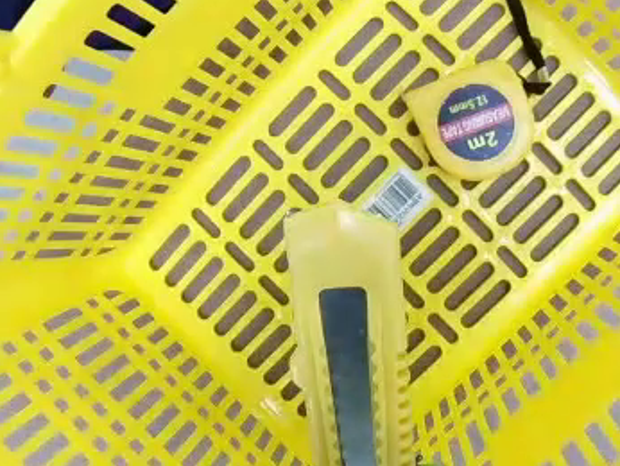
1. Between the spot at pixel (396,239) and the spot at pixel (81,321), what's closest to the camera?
The spot at pixel (396,239).
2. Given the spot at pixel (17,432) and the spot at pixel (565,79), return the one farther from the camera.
The spot at pixel (565,79).
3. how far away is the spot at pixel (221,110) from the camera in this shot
336 millimetres.
